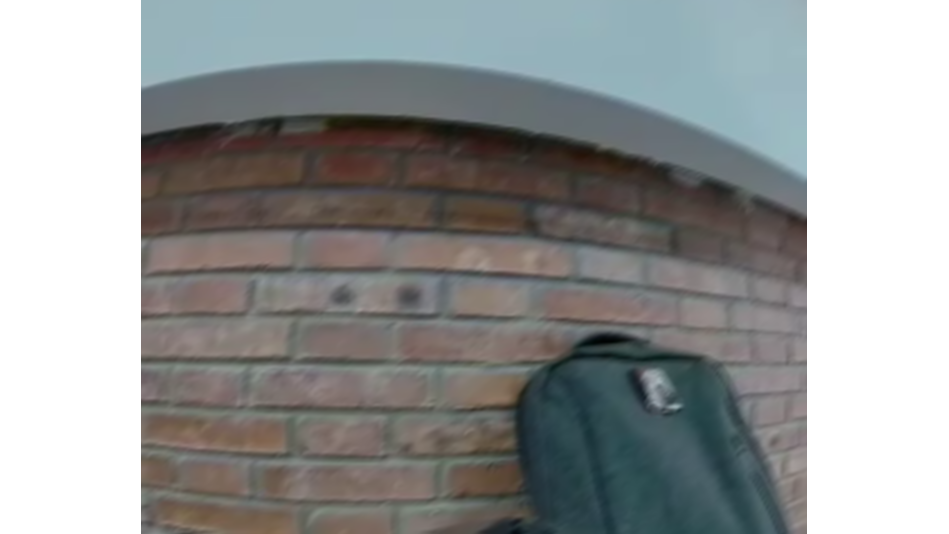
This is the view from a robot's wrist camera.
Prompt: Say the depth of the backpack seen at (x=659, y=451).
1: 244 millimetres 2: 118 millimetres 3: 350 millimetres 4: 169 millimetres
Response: 1

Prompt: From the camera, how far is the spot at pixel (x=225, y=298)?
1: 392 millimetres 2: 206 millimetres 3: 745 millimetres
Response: 1

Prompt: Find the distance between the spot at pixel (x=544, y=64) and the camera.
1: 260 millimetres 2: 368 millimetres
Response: 2

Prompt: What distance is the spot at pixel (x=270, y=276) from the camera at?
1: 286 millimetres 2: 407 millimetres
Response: 2

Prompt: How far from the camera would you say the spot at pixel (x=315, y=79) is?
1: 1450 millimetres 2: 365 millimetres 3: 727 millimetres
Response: 2

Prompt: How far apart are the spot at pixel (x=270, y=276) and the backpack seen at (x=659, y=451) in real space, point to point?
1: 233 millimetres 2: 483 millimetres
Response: 2

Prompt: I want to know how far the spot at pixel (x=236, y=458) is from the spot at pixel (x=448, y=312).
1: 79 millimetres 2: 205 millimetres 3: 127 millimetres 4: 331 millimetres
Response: 4

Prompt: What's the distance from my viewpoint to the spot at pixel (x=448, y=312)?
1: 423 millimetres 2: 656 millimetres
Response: 1

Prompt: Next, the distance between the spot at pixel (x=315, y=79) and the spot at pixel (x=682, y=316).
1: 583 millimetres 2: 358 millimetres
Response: 1

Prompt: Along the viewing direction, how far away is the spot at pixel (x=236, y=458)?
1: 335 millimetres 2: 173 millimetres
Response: 1

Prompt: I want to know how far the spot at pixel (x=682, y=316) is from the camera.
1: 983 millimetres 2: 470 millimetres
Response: 2

